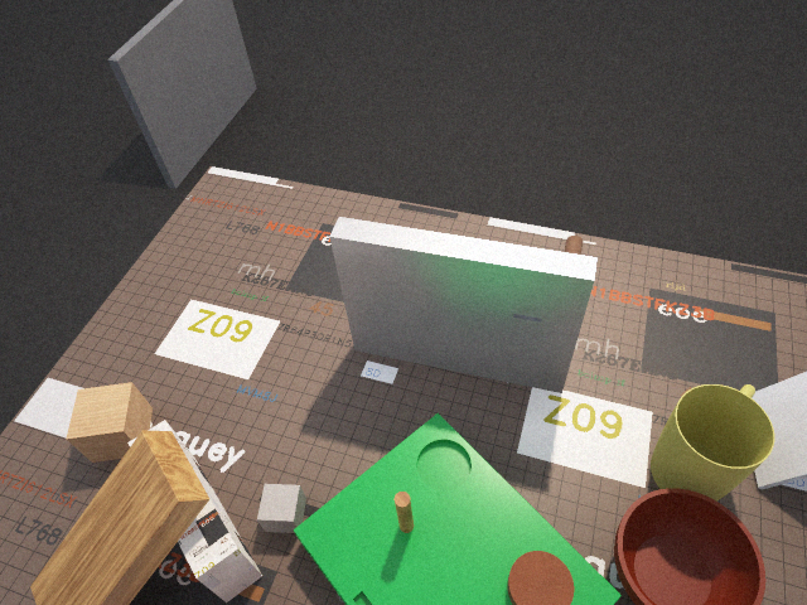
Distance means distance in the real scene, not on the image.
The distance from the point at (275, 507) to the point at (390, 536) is 99 millimetres.
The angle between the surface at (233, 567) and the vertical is 0 degrees.
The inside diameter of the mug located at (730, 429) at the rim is 68 millimetres.
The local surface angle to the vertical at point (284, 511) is 90 degrees.
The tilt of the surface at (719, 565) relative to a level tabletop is 48 degrees.
